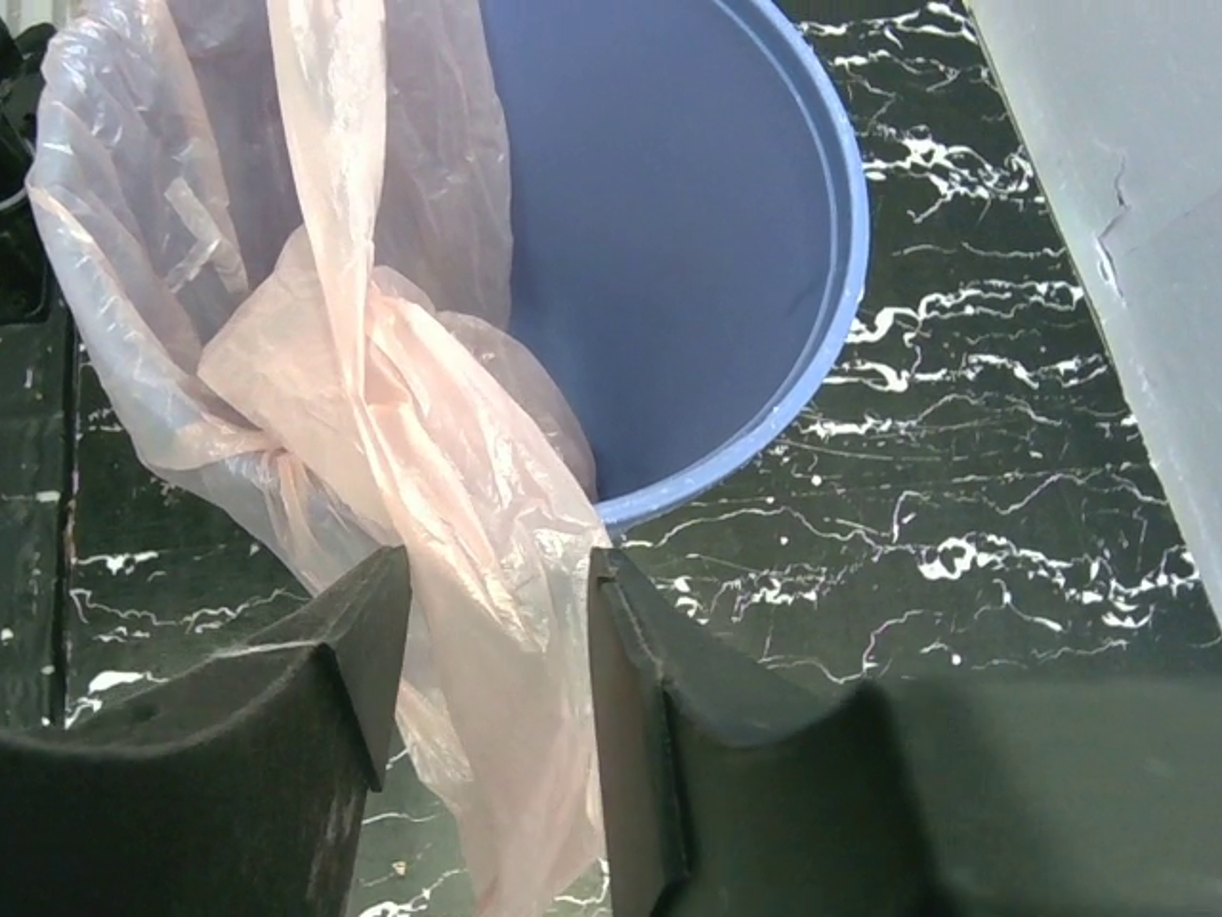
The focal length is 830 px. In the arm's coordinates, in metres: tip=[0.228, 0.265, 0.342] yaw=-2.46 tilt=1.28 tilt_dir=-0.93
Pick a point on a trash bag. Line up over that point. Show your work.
Trash bag: at (273, 186)
Going straight down, the gripper lands at: (489, 574)
Error right in the image ≈ -0.074 m
Error up in the image ≈ 0.180 m
Image right, in the arm's axes = (cos(yaw), sin(yaw)) = (cos(-2.46), sin(-2.46)) = (-0.777, -0.630)
Image up, in the arm's axes = (-sin(yaw), cos(yaw)) = (0.630, -0.777)
Move = error right × image right + error up × image up = -0.074 × (-0.777, -0.630) + 0.180 × (0.630, -0.777) = (0.171, -0.093) m
Goal = tip + move = (0.228, 0.265) + (0.171, -0.093) = (0.399, 0.172) m
Distance to move = √(0.171² + (-0.093)²) = 0.195 m
Already lined up (within 0.02 m)? 0.195 ≥ 0.02, so no
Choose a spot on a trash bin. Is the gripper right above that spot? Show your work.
Trash bin: at (688, 182)
Going straight down, the gripper lands at: (489, 574)
Error right in the image ≈ 0.090 m
Error up in the image ≈ 0.196 m
Image right, in the arm's axes = (cos(yaw), sin(yaw)) = (cos(-2.46), sin(-2.46)) = (-0.777, -0.630)
Image up, in the arm's axes = (-sin(yaw), cos(yaw)) = (0.630, -0.777)
Move = error right × image right + error up × image up = 0.090 × (-0.777, -0.630) + 0.196 × (0.630, -0.777) = (0.054, -0.209) m
Goal = tip + move = (0.228, 0.265) + (0.054, -0.209) = (0.282, 0.056) m
Distance to move = √(0.054² + (-0.209)²) = 0.216 m
Lined up (within 0.02 m)? 0.216 ≥ 0.02, so no
